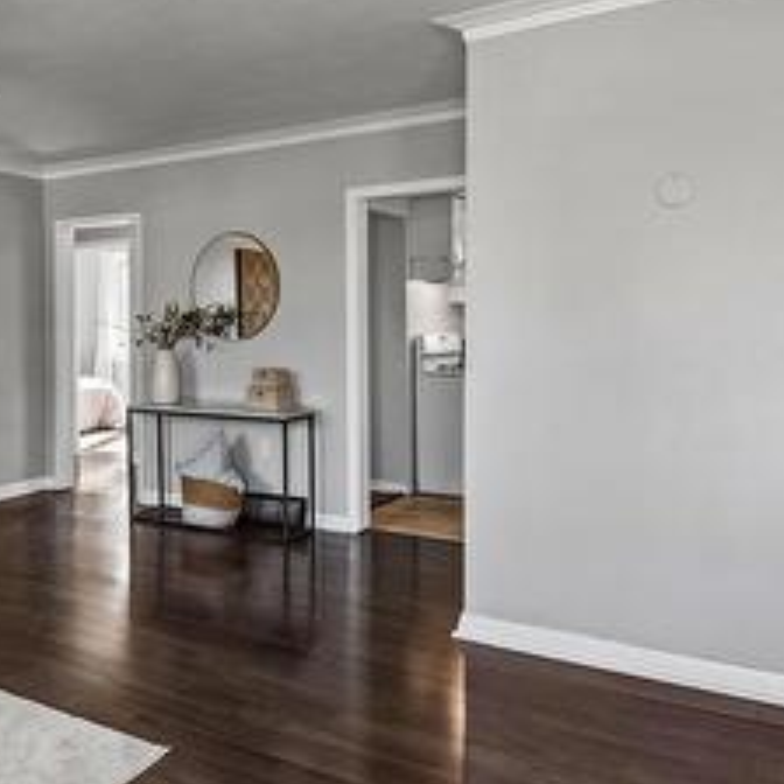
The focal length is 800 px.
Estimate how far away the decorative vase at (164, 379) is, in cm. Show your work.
Opposite edges: (165, 347), (165, 405)
Actual size ≈ 40.0 cm
Size in pixels = 405 - 347 = 58 px
Distance from the camera = focal length * actual size / size in pixels = 800 * 40.0 / 58 = 551.7 cm
